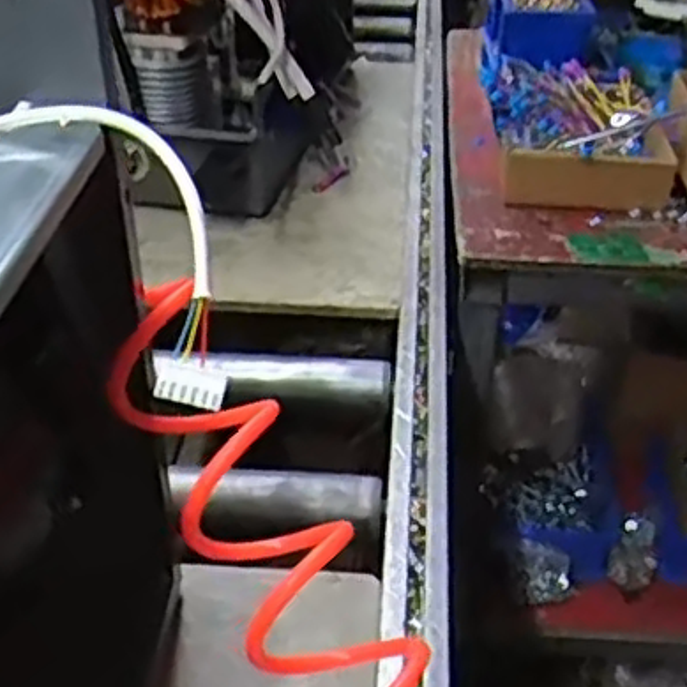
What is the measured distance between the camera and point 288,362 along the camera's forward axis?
810 mm

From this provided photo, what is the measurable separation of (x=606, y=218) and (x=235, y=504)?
1.531ft

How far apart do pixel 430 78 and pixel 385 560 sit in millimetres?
874

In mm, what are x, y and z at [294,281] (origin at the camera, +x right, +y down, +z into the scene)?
(-44, -55, 882)

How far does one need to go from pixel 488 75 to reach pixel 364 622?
27.21 inches

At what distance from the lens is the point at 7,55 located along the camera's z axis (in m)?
0.414

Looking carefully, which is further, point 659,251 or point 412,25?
point 412,25

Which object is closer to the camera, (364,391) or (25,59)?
(25,59)

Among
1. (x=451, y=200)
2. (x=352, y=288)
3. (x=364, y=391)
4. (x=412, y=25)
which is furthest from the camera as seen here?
(x=412, y=25)

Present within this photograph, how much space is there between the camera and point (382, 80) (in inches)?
52.04

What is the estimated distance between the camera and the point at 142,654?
1.732 feet

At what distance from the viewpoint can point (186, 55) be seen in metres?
1.005

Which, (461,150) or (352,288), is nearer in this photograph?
(352,288)

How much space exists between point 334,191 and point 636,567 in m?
0.576

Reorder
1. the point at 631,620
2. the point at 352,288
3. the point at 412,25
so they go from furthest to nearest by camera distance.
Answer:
the point at 412,25 → the point at 631,620 → the point at 352,288

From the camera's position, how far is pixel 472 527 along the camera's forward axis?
3.860 feet

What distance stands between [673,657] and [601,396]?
0.368 meters

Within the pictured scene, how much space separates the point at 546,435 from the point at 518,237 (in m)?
0.405

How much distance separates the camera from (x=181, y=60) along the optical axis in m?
1.005

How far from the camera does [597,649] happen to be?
113.7cm

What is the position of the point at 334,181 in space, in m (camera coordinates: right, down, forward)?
(-0.009, -0.170, 1.043)

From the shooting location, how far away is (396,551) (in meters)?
0.612

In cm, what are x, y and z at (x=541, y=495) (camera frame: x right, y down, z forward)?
(24.9, 19.1, 123.0)
